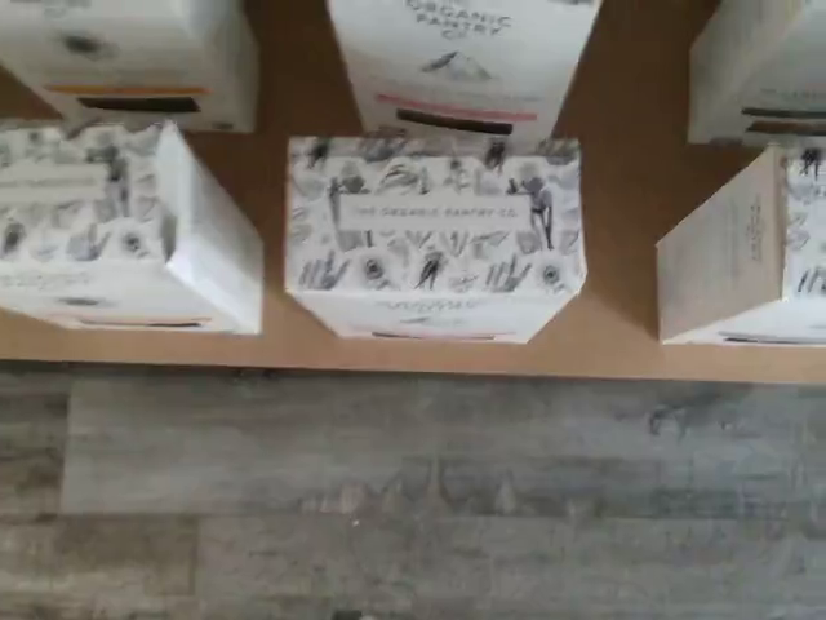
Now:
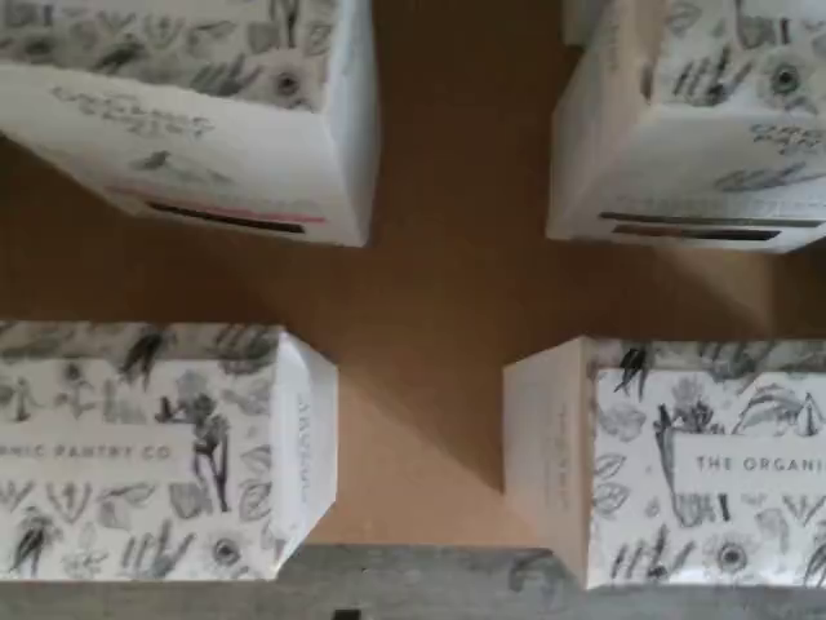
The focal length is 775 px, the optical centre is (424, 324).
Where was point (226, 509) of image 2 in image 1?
[551, 248]
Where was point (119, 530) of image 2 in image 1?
[485, 260]
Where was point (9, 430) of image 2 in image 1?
[416, 200]
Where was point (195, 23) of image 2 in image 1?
out of view
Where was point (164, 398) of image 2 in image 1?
[511, 180]
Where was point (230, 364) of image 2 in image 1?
[551, 159]
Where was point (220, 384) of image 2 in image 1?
[546, 171]
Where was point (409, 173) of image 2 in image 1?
[579, 94]
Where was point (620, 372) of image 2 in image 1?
[802, 162]
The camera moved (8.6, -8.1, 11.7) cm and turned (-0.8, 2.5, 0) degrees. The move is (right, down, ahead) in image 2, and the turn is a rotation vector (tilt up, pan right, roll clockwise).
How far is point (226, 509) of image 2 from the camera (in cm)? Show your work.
In image 1: (551, 248)
Lens distortion: small
Corrected for the turn = (551, 248) rotated by (0.8, -2.5, 0) degrees = (517, 238)
Disparity in x = 517 - 226 = 291 px
Pixels from centre = 517 - 424 = 93 px
Depth = (focal length * move right - pixels from centre * move ahead) / disparity = (775 * 8.6 - 93 * 11.7) / 291 = (6665 - 1088.1) / 291 = 5576.9 / 291 = 19.2 cm
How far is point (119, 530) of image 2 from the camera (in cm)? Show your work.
In image 1: (485, 260)
Lens distortion: small
Corrected for the turn = (485, 260) rotated by (0.8, -2.5, 0) degrees = (451, 249)
Disparity in x = 451 - 119 = 332 px
Pixels from centre = 451 - 424 = 27 px
Depth = (focal length * move right - pixels from centre * move ahead) / disparity = (775 * 8.6 - 27 * 11.7) / 332 = (6665 - 315.9) / 332 = 6349.1 / 332 = 19.1 cm
